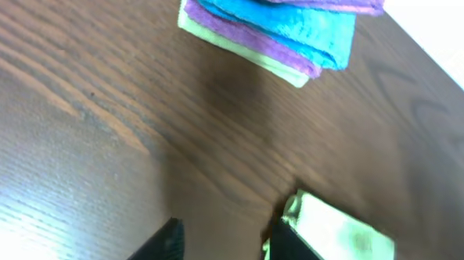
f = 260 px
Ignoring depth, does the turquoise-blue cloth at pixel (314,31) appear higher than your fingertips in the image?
Yes.
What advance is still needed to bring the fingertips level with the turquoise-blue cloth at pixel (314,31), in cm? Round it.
Approximately 16 centimeters.
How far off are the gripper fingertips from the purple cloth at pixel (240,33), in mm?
The fingertips are 188 millimeters from the purple cloth at pixel (240,33).
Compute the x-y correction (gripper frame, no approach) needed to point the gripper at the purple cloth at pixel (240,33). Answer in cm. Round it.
Aligning the claw with the purple cloth at pixel (240,33) in the gripper's own frame takes 1 centimeter right and 6 centimeters up.
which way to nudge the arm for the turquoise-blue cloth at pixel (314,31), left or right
Right, judging by the image.
